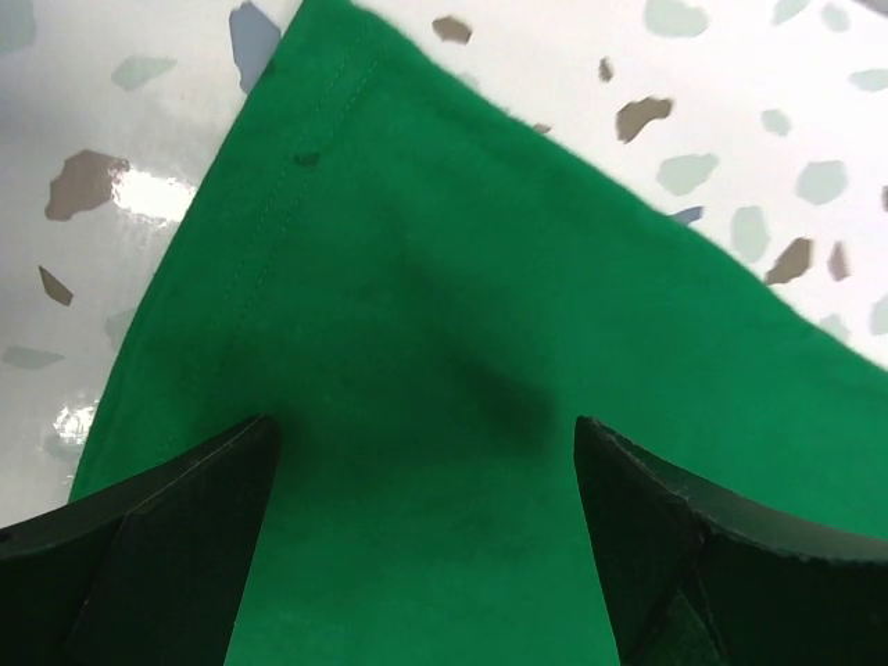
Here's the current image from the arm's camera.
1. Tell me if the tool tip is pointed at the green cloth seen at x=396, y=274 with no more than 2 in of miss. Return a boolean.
True
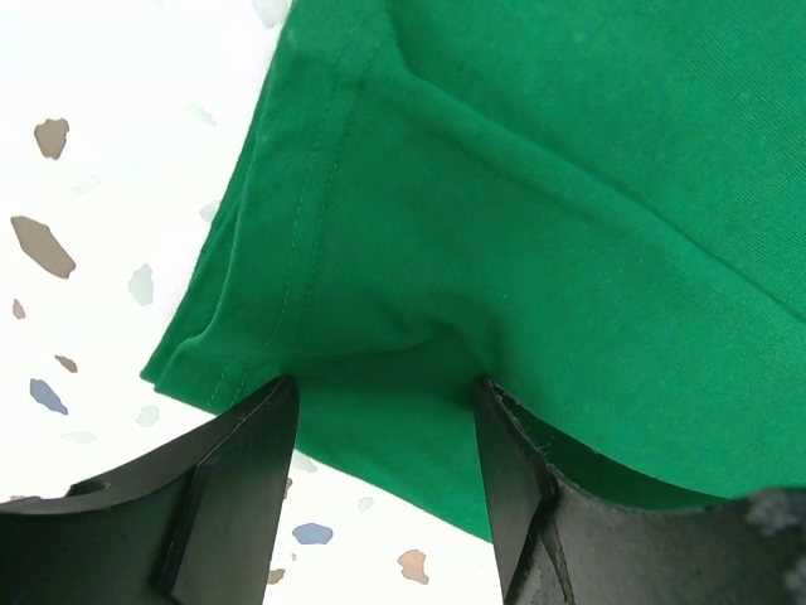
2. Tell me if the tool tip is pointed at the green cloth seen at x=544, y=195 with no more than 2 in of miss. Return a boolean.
False
